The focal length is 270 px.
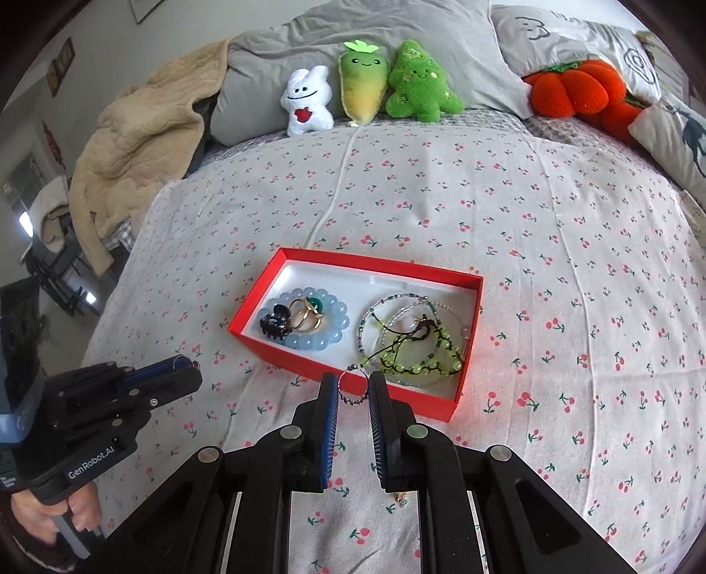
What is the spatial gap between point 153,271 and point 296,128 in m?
0.427

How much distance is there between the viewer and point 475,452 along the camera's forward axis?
7.1cm

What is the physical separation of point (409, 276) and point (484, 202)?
0.575 feet

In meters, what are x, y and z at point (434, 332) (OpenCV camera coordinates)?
(0.054, 0.015, 0.177)

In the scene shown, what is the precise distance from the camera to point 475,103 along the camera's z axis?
1.515ft

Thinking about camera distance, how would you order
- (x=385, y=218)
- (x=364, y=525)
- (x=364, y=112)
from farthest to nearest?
1. (x=364, y=112)
2. (x=385, y=218)
3. (x=364, y=525)

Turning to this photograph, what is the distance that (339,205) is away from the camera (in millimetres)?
339

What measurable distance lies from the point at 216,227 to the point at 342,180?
213mm

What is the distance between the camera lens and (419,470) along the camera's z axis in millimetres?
67

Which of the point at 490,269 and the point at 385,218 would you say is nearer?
the point at 490,269

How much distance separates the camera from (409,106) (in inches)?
16.94

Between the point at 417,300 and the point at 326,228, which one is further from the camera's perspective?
the point at 326,228

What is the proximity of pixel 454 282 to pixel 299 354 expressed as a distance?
123 millimetres

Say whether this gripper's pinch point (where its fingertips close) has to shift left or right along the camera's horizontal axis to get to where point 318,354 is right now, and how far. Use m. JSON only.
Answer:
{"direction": "left", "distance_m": 0.027}

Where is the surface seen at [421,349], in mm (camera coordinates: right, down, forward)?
(44, 26, 175)

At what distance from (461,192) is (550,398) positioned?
0.824 ft

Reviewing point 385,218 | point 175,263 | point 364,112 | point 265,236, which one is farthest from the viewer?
point 364,112

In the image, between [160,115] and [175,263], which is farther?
[160,115]

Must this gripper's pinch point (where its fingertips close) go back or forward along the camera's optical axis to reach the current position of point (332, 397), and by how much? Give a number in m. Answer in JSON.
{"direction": "back", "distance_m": 0.030}

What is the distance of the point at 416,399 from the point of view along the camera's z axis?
0.492 feet

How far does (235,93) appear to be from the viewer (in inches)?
20.67

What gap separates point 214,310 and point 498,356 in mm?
292

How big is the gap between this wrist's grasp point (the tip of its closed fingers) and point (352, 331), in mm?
72

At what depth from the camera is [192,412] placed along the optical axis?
216mm

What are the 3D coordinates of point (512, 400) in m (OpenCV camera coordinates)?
(0.117, 0.066, 0.169)

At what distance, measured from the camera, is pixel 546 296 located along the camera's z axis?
0.662 feet

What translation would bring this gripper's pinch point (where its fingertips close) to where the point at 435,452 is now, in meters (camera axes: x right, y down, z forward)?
(0.022, 0.004, -0.061)
